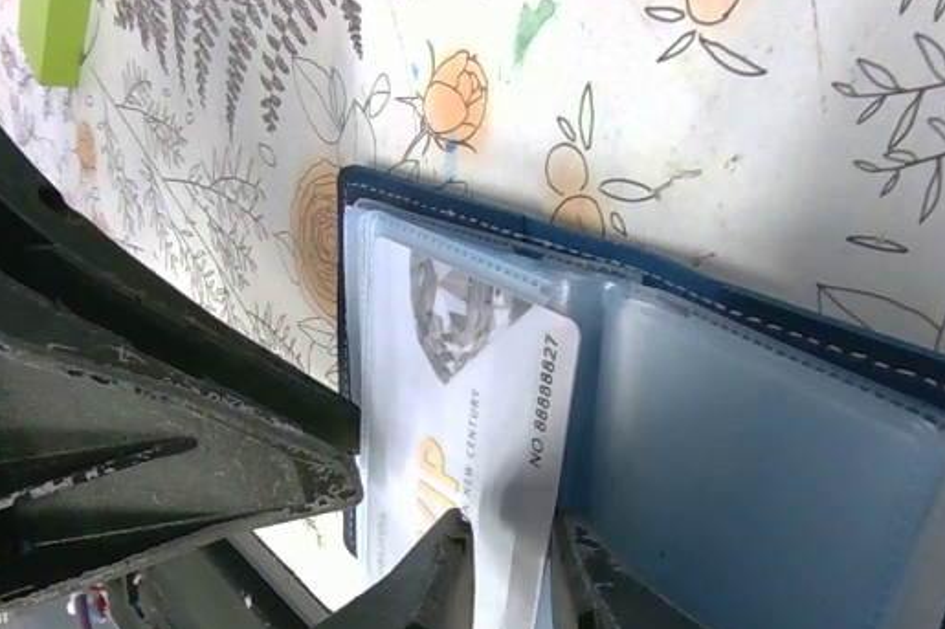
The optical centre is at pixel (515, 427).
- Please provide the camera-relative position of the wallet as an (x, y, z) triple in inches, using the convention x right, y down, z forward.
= [1.8, 0.4, 4.0]
